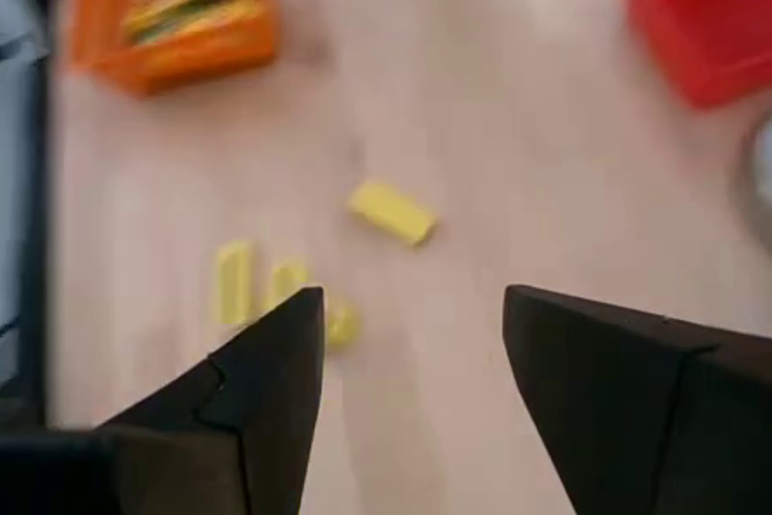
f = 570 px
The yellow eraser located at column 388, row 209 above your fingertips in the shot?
Yes
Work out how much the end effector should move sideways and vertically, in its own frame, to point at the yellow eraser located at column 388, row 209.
1 mm right / 63 mm down
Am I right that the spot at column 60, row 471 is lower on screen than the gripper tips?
Yes
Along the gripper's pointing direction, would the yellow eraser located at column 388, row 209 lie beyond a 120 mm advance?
Yes
